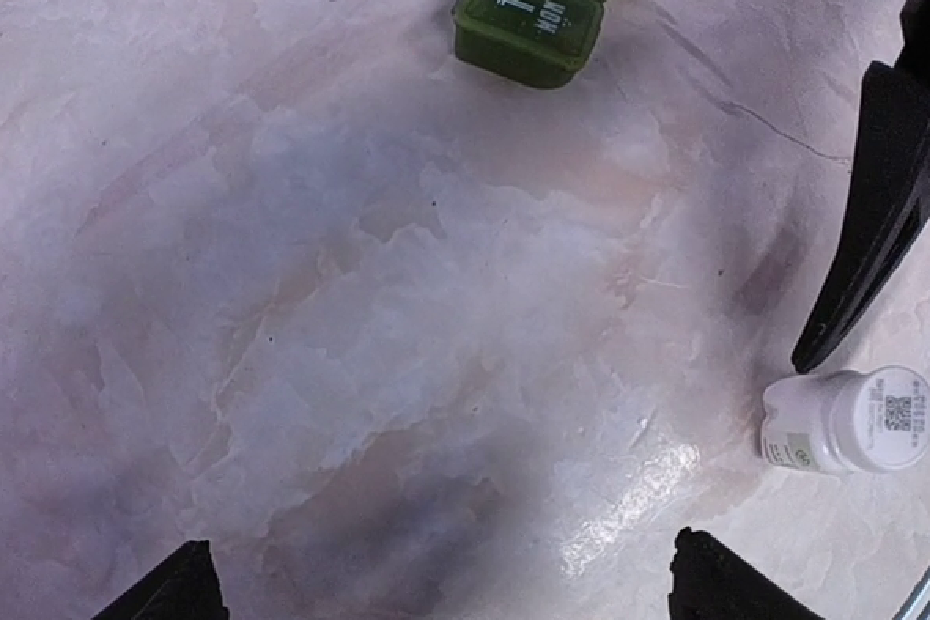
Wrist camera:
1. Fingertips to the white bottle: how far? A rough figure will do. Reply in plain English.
roughly 98 mm
